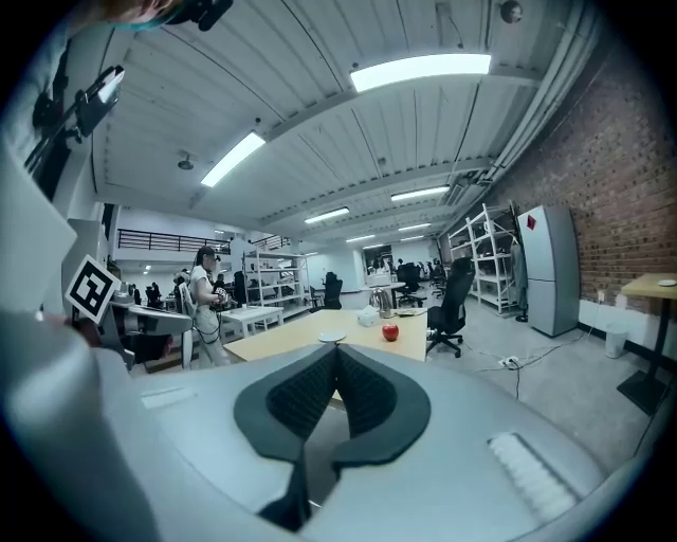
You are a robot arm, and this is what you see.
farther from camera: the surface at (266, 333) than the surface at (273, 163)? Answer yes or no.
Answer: no
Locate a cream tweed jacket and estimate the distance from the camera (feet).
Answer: I can't spot any cream tweed jacket.
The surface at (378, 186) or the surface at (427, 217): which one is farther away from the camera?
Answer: The surface at (427, 217) is the farther one.
